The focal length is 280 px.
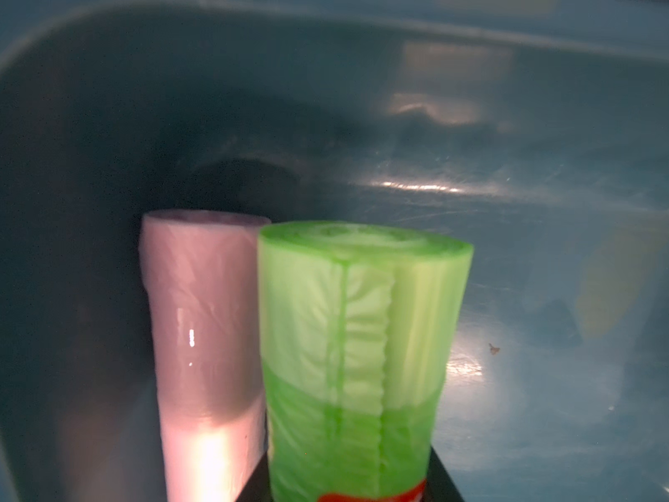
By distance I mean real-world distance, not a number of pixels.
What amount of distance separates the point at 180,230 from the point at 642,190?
18.2cm

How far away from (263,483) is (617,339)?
182mm

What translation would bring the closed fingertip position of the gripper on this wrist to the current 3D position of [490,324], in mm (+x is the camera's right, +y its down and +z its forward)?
(75, -20, 43)

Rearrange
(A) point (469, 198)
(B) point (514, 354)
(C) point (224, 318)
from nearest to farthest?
(C) point (224, 318), (A) point (469, 198), (B) point (514, 354)

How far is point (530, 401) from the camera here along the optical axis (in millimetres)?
150

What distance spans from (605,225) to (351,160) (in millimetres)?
116

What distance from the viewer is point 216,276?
9.0 cm

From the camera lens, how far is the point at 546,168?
11.5 centimetres

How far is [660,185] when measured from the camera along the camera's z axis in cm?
11.7

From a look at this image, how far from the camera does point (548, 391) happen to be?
0.148 m

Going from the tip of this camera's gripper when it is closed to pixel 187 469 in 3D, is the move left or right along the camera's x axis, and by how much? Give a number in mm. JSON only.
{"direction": "left", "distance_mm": 60}

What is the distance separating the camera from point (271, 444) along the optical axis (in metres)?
0.065

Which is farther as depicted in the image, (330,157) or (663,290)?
(663,290)

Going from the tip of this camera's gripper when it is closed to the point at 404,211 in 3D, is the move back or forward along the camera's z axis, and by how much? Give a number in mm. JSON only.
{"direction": "forward", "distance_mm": 24}

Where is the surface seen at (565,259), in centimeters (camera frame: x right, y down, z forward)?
(10.7, 0.4, 12.6)

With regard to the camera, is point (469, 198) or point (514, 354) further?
point (514, 354)

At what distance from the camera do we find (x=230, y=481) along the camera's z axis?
110mm

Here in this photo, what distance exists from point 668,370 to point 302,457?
21.2 cm

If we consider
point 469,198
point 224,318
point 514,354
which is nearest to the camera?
point 224,318

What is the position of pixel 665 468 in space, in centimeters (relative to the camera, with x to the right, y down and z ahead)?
(21.1, 12.9, 16.5)

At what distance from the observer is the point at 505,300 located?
13.2cm

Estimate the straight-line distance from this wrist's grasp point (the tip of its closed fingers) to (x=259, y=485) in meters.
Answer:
0.035

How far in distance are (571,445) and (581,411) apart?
2.4 centimetres

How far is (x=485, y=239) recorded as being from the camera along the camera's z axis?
12.2cm

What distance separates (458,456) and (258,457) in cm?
12.1

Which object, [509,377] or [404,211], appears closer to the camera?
[404,211]

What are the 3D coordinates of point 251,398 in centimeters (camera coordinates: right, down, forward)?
(-3.1, 5.1, 10.3)
